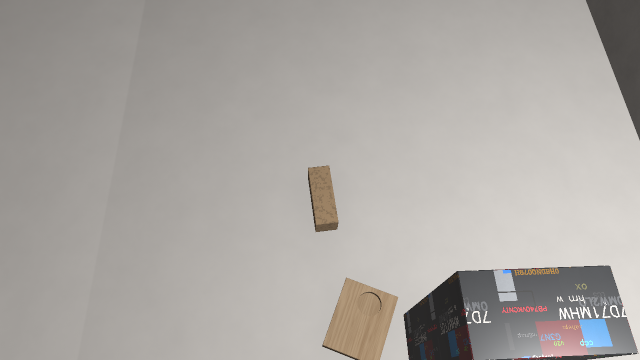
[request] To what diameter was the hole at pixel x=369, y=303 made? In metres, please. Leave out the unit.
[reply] 0.03
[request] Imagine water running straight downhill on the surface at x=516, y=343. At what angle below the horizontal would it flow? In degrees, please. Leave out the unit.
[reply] 0
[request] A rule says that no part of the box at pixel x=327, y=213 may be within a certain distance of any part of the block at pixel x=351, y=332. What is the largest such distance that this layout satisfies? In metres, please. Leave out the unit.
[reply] 0.07
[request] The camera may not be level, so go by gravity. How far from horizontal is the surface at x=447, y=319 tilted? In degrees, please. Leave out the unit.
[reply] 90
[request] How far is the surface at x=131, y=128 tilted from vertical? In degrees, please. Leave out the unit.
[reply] 90
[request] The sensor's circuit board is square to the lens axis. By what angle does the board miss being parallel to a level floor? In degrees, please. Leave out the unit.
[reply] 25
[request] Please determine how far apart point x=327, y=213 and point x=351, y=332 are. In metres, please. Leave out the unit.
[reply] 0.16
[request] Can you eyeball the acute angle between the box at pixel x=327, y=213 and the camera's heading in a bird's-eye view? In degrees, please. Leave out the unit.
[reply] 11
